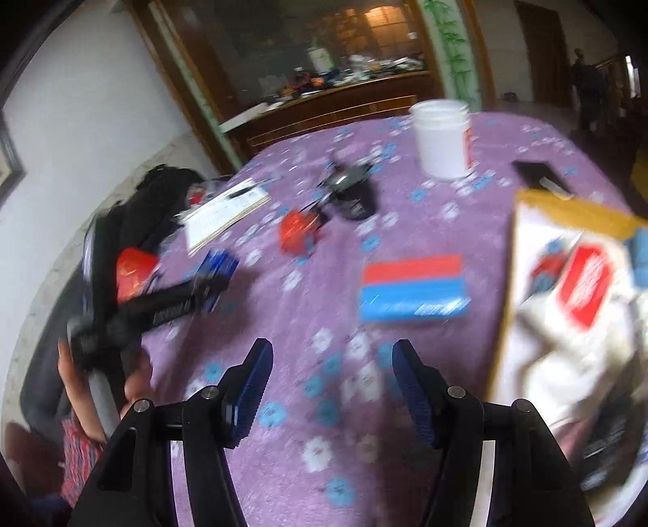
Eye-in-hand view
* **greater camera distance (the spot at pixel column 190, row 123, the spot at pixel column 377, row 175):** The spot at pixel column 190, row 123.
* **the spot at pixel column 377, row 175 to the spot at pixel column 329, row 84 straight line:** 98cm.
* **closer to viewer the spot at pixel column 355, row 429 vs the spot at pixel column 329, row 84:** The spot at pixel column 355, row 429.
* **the spot at pixel column 218, row 223 ↔ the spot at pixel column 190, row 123 distance:** 140cm.
* **camera depth of the spot at pixel column 379, row 442:** 14cm.
